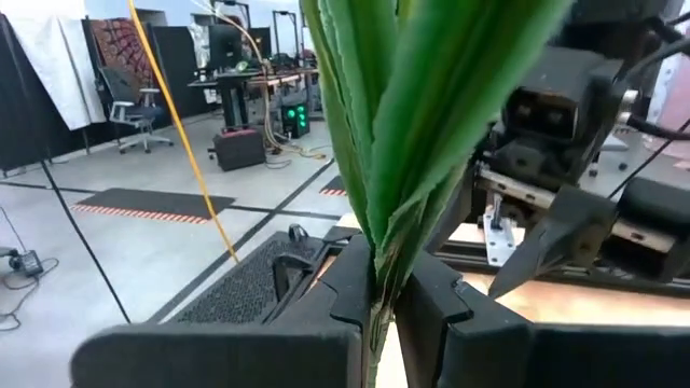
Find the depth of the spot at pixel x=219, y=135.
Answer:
Approximately 150.8 in
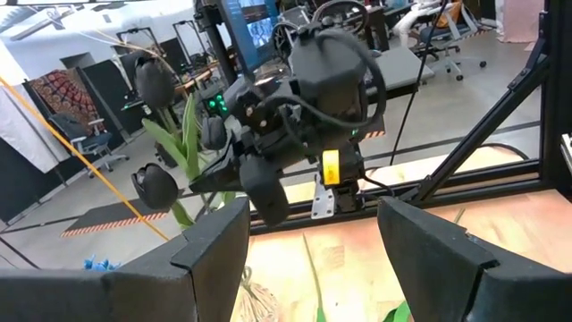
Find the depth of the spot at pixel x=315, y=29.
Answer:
Approximately 10.7 in
